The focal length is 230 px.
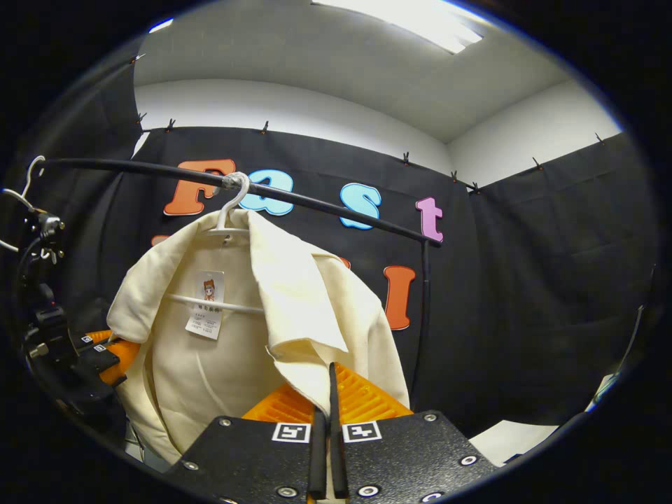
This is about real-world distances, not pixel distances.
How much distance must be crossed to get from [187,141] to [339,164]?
0.807 meters

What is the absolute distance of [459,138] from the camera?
82.90 inches

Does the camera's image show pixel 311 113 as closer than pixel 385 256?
No

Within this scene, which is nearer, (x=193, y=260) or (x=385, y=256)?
(x=193, y=260)

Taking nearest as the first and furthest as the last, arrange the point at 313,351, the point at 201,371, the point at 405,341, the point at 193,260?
1. the point at 313,351
2. the point at 201,371
3. the point at 193,260
4. the point at 405,341

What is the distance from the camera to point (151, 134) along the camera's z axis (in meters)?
0.693

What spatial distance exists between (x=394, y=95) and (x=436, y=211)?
65.30 inches

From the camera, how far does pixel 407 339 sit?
879 mm

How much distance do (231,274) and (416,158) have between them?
7.702ft

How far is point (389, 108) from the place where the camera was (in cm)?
194.5

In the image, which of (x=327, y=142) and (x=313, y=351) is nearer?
(x=313, y=351)

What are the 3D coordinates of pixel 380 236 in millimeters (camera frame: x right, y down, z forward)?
(207, -83, 1028)

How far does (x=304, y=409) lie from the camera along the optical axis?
0.082m

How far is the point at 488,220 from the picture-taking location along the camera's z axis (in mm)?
1230

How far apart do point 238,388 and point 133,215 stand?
95.9 centimetres

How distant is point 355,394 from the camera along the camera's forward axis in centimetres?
9.6

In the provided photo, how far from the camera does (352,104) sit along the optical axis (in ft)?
6.061

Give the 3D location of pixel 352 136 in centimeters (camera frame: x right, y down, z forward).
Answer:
(16.6, -118.2, 178.8)

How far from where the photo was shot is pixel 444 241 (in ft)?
3.846

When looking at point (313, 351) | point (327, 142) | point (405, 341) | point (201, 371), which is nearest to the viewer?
point (313, 351)

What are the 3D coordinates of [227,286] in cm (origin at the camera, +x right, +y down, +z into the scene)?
(-12.6, 4.6, 23.6)

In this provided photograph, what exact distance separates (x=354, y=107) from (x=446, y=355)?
2487mm

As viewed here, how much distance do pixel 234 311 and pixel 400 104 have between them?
8.590ft
